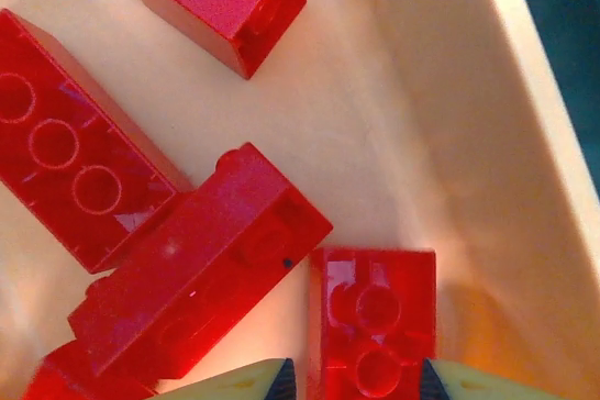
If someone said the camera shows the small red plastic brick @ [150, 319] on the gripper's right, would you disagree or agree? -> disagree
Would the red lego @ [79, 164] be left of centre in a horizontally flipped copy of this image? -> no
